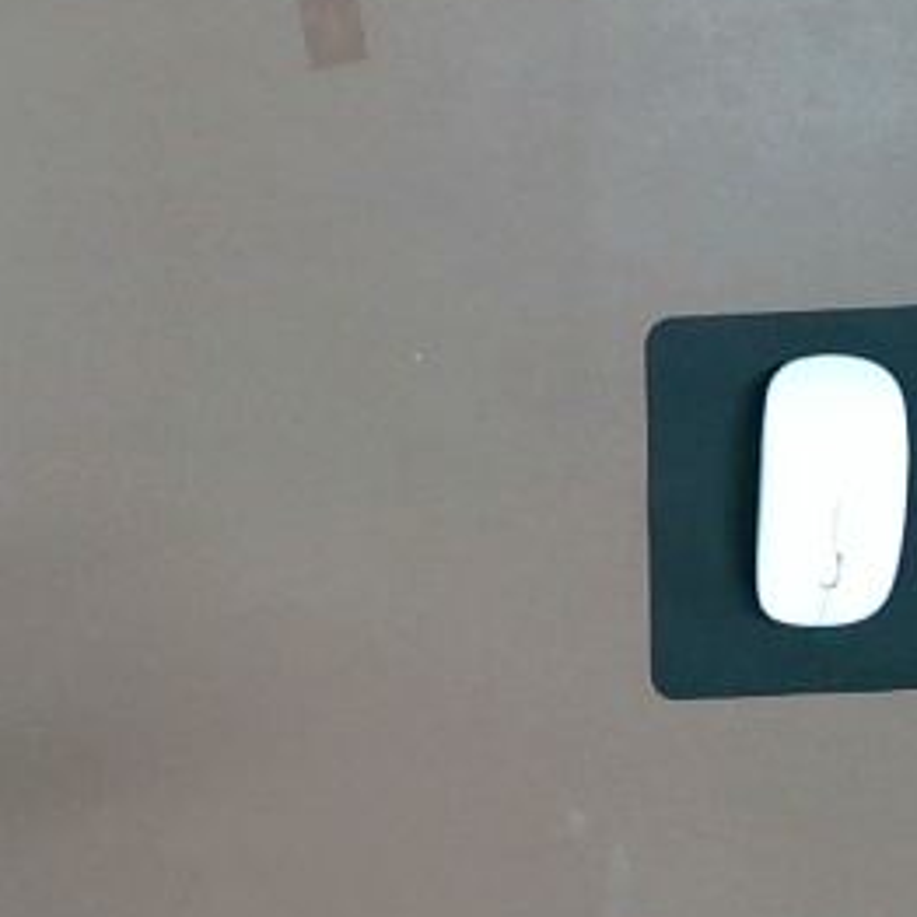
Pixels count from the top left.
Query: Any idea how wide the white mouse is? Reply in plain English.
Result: A gripper closing on the white mouse needs an opening of about 5.8 cm.
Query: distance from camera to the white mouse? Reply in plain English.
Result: The estimated depth of the white mouse from the camera is 54.3 cm.
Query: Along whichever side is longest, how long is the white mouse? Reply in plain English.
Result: The estimated length of the white mouse is 11.2 cm.
